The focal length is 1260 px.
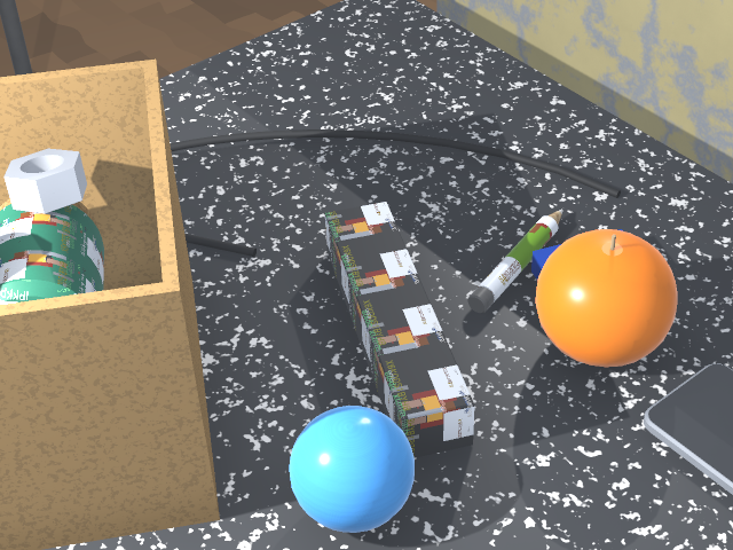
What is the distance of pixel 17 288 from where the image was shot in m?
0.626

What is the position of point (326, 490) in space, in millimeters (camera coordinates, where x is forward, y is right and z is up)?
(641, -20, -110)

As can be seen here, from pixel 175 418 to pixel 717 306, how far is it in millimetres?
367

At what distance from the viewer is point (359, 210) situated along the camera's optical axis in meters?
0.830

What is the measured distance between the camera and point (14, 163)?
710 millimetres

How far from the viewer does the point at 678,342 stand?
0.781 meters

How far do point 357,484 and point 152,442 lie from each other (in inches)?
4.16

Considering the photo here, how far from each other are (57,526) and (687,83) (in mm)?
596

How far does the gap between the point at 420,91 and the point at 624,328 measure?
1.133 ft

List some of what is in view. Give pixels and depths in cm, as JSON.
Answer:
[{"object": "ball", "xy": [352, 469], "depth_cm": 63.8}, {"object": "nut", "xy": [46, 180], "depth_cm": 68.8}, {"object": "marker", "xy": [513, 262], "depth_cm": 82.0}, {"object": "box", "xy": [399, 330], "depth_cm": 74.5}]

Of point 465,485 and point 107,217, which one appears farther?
point 107,217

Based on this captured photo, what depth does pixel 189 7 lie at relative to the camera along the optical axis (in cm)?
238.2

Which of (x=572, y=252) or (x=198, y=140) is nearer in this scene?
(x=572, y=252)

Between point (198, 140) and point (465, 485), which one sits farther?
point (198, 140)

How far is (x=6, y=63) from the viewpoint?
2.252 metres

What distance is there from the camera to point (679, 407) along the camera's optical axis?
730 millimetres

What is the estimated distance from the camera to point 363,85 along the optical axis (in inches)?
39.55

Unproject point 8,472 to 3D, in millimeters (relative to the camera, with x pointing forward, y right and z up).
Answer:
(636, -179, -99)
